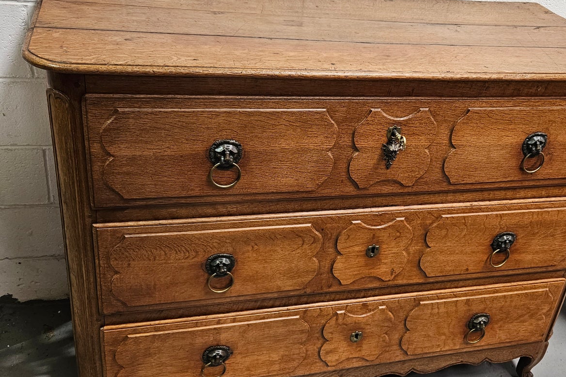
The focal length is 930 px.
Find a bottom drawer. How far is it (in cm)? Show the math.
Pixel: (320, 338)
Opposite edges: (106, 367), (555, 307)
Size in the image = sqrt((555 - 106)^2 + (367 - 307)^2) = 453 px
Physical size: about 101.7 cm
Distance = focal length * physical size / size in the image = 930 * 101.7 / 453 = 208.8 cm
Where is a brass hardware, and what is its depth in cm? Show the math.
Pixel: (225, 159)
Opposite edges: (223, 189), (227, 138)
Size in the image = sqrt((227 - 223)^2 + (189 - 138)^2) = 51 px
Physical size: about 9.7 cm
Distance = focal length * physical size / size in the image = 930 * 9.7 / 51 = 176.9 cm
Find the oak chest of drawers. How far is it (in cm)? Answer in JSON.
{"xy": [318, 184], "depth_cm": 188.3}
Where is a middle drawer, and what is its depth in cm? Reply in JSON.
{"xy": [333, 250], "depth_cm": 198.3}
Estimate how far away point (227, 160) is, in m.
1.781
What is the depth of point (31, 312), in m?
2.440
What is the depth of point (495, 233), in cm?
209.2
